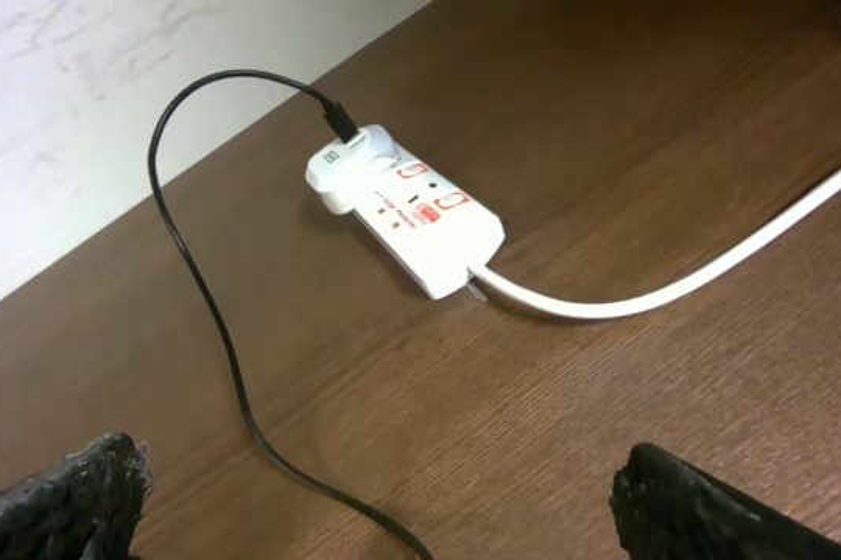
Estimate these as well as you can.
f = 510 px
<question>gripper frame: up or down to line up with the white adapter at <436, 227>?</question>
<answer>down</answer>
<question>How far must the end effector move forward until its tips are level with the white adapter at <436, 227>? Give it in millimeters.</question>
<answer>244 millimeters</answer>
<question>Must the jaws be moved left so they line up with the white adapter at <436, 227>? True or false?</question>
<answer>false</answer>
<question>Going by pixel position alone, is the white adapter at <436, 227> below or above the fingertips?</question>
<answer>above</answer>
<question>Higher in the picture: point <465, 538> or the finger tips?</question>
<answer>the finger tips</answer>
